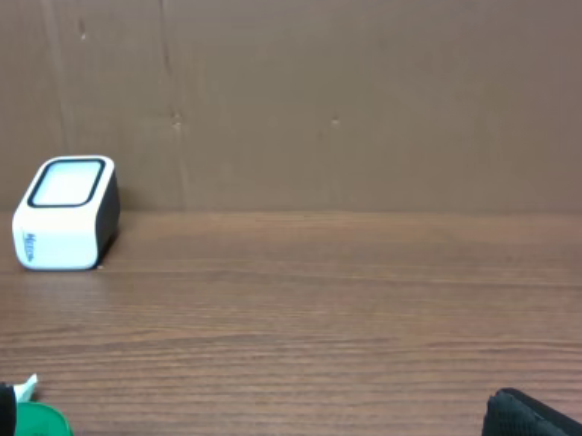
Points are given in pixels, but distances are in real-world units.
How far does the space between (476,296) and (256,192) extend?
0.959 feet

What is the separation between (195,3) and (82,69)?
159 mm

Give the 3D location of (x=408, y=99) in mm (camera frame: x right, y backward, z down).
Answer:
(131, -573, -134)

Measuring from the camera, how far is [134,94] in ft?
1.922

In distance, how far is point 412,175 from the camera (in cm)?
60.8

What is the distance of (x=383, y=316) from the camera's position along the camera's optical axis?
428mm

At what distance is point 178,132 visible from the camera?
60.2 cm

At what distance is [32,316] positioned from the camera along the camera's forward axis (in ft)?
1.401

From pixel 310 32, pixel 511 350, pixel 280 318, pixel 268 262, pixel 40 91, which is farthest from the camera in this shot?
pixel 40 91

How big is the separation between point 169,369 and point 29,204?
262mm

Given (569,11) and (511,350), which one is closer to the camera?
(511,350)

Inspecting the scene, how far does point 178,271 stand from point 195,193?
0.159m

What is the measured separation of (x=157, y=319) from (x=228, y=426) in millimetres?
139

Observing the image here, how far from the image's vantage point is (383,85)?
0.568m

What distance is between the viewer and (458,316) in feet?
1.406

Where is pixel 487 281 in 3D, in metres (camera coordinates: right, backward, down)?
(0.183, -0.477, 0.060)

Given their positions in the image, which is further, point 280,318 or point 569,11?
point 569,11

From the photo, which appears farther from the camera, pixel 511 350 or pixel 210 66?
pixel 210 66

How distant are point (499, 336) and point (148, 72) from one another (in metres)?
0.461

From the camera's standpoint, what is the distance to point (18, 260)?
491 mm

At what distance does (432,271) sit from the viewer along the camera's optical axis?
497 millimetres

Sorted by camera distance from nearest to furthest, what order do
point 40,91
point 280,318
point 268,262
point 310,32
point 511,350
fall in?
point 511,350 < point 280,318 < point 268,262 < point 310,32 < point 40,91

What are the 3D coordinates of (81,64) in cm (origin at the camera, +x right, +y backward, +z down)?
(-25.2, -57.5, -18.4)
